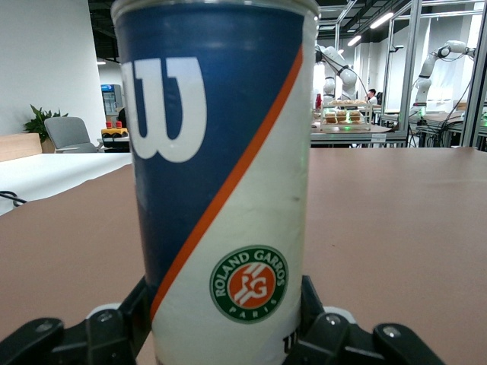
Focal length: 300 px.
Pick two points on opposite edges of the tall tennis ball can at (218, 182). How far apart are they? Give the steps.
Physical span ≈ 6.2 cm
Edges: (135, 182), (306, 182)
Apparent span = 306 - 135 = 171 px
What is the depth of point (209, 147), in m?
0.09
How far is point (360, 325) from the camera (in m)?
0.24
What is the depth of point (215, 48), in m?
0.08
